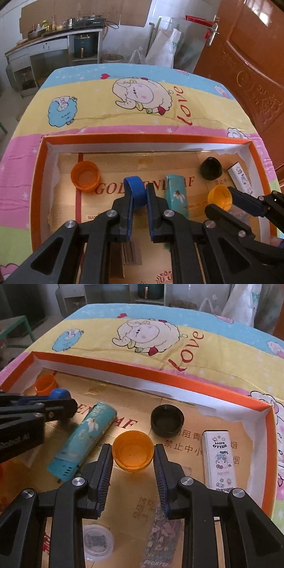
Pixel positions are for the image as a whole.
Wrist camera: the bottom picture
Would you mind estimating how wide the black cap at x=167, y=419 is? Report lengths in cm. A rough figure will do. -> 3
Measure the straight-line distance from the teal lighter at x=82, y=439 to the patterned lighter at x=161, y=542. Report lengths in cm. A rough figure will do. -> 10
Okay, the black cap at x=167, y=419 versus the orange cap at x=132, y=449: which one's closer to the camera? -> orange cap
